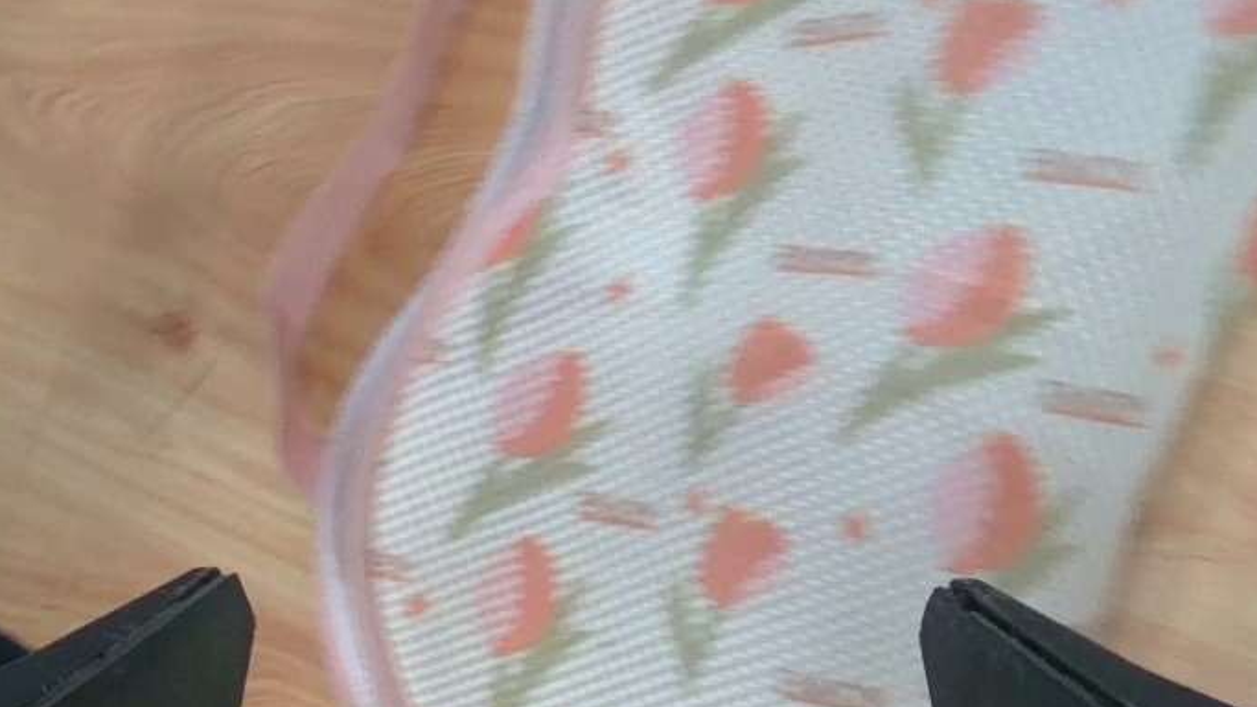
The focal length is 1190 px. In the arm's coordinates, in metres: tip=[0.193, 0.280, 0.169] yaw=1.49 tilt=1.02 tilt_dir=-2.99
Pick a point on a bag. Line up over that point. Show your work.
Bag: pixel (946, 70)
Where the gripper would land: (777, 599)
Gap right in the picture ≈ 0.039 m
Gap up in the picture ≈ 0.113 m
Picture right, in the arm's axes = (cos(yaw), sin(yaw)) = (cos(1.49), sin(1.49)) = (0.081, 0.997)
Picture up, in the arm's axes = (-sin(yaw), cos(yaw)) = (-0.997, 0.081)
Move = gap right × picture right + gap up × picture up = 0.039 × (0.081, 0.997) + 0.113 × (-0.997, 0.081) = (-0.110, 0.048) m
Target = tip + move = (0.193, 0.280) + (-0.110, 0.048) = (0.083, 0.328) m
Distance to move = √((-0.110)² + 0.048²) = 0.120 m
Lined up before the move (within 0.02 m)? 0.120 ≥ 0.02, so no
